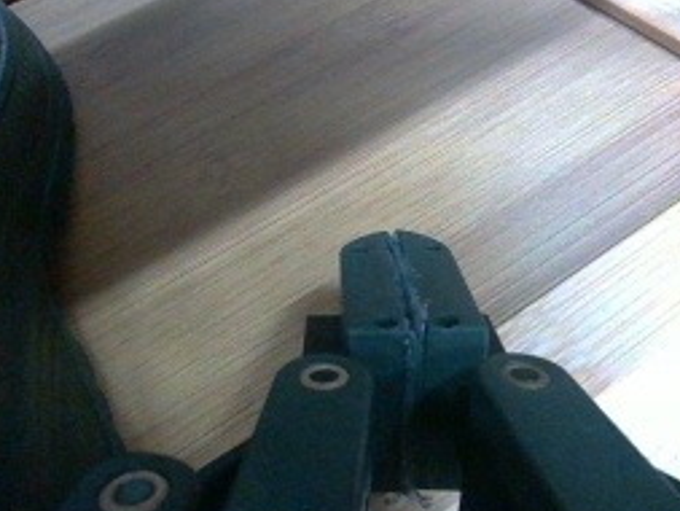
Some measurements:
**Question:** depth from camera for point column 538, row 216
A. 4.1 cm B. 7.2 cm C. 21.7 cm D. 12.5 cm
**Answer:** D. 12.5 cm

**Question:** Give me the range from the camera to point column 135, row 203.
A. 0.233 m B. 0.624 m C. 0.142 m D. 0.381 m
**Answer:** C. 0.142 m

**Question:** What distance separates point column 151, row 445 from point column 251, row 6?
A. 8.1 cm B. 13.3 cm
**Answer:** B. 13.3 cm

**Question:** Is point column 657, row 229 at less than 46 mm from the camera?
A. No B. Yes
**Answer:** A. No

